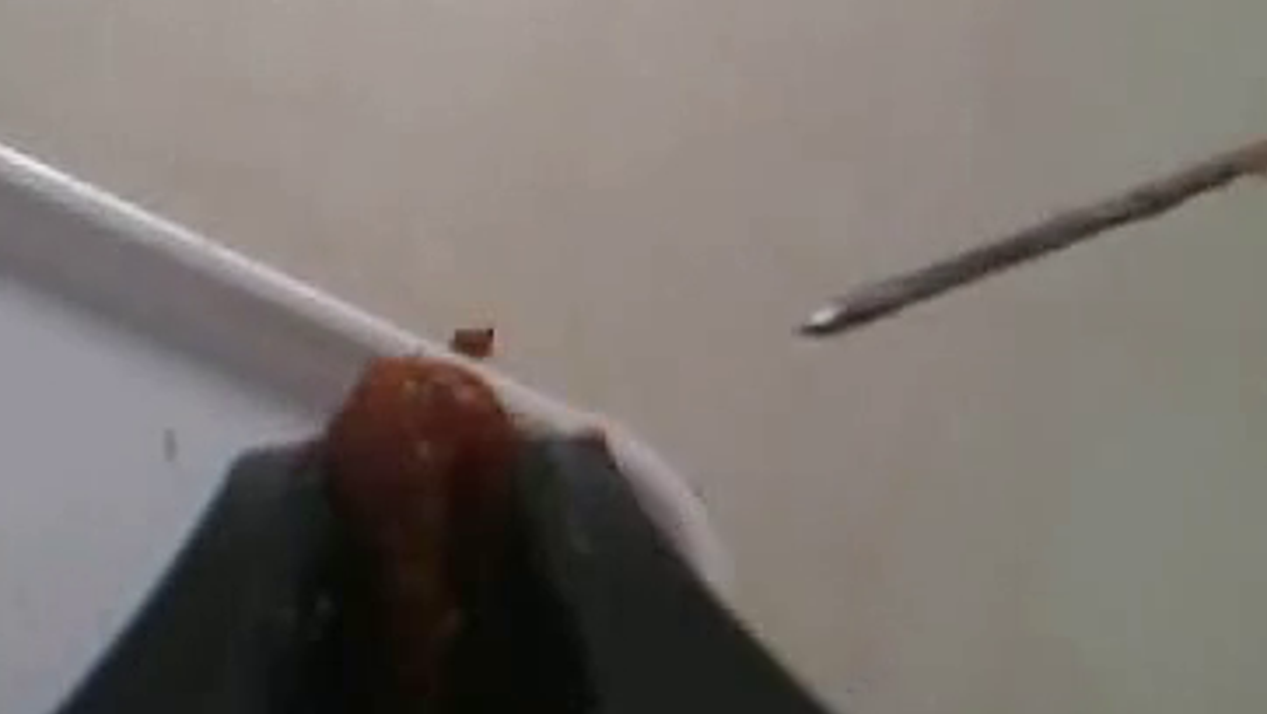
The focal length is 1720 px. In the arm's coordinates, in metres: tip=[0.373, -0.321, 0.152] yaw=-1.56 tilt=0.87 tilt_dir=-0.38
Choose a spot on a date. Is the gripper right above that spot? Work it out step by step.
Date: pixel (425, 575)
Spot straight below the gripper: (417, 570)
Offset right in the picture ≈ -0.003 m
Offset up in the picture ≈ -0.002 m
Picture right, in the arm's axes = (cos(yaw), sin(yaw)) = (cos(-1.56), sin(-1.56)) = (0.011, -1.000)
Picture up, in the arm's axes = (-sin(yaw), cos(yaw)) = (1.000, 0.011)
Move = offset right * picture right + offset up * picture up = -0.003 * (0.011, -1.000) + (-0.002) * (1.000, 0.011) = (-0.002, 0.003) m
New position = tip + move = (0.373, -0.321) + (-0.002, 0.003) = (0.371, -0.318) m
Length of the move = sqrt((-0.002)^2 + 0.003^2) = 0.004 m
Lined up (within 0.02 m)? 0.004 < 0.02, so yes
